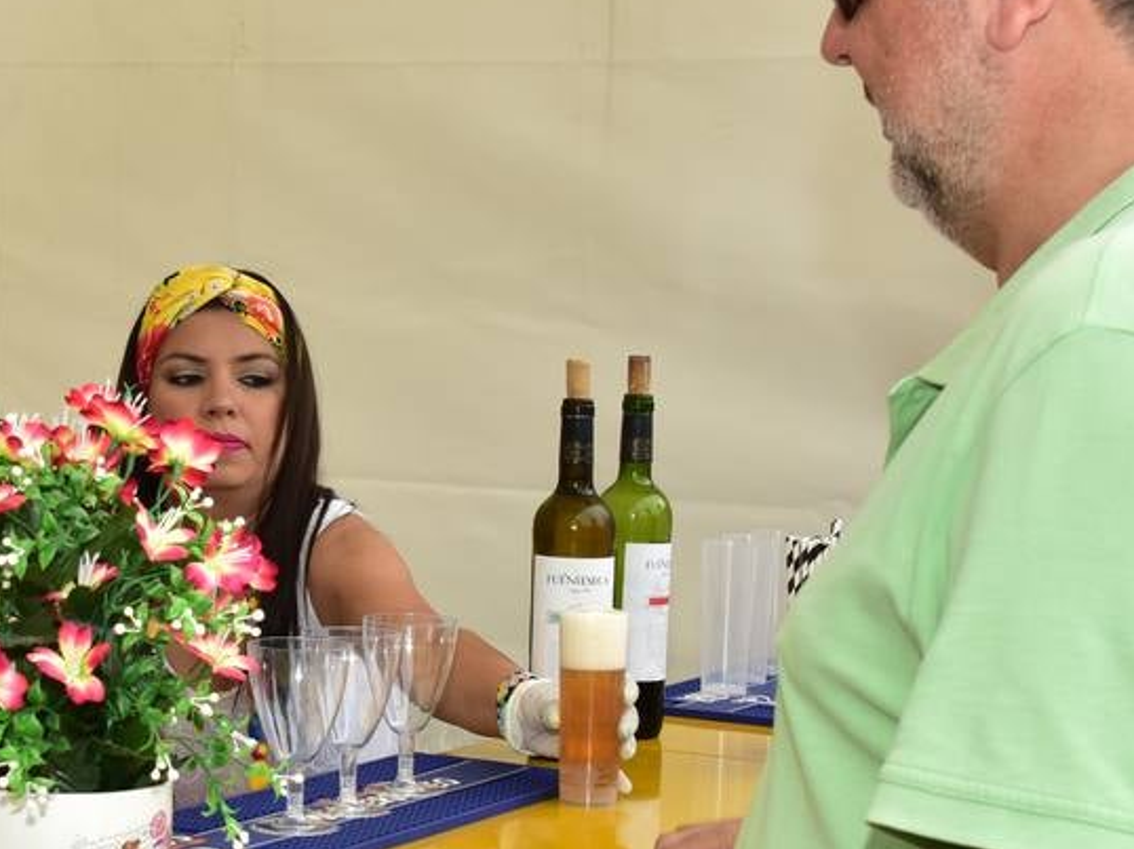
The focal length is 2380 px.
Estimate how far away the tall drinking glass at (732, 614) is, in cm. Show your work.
Endpoints: (740, 532), (733, 696)
Real span ≈ 23.0 cm
Span in pixels = sqrt((740 - 733)^2 + (696 - 532)^2) = 164 px
Distance = focal length * real span / span in pixels = 2380 * 23.0 / 164 = 333.8 cm
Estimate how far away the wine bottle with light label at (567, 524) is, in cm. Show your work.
Endpoints: (575, 358), (551, 690)
Real span ≈ 36.6 cm
Span in pixels = sqrt((575 - 551)^2 + (690 - 358)^2) = 333 px
Distance = focal length * real span / span in pixels = 2380 * 36.6 / 333 = 261.6 cm
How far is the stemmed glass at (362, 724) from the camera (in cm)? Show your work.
Endpoints: (357, 629), (364, 816)
Real span ≈ 17.1 cm
Span in pixels = sqrt((364 - 357)^2 + (816 - 629)^2) = 187 px
Distance = focal length * real span / span in pixels = 2380 * 17.1 / 187 = 217.6 cm
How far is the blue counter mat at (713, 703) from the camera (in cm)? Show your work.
Endpoints: (665, 700), (775, 705)
Real span ≈ 14.6 cm
Span in pixels = sqrt((775 - 665)^2 + (705 - 700)^2) = 110 px
Distance = focal length * real span / span in pixels = 2380 * 14.6 / 110 = 315.9 cm
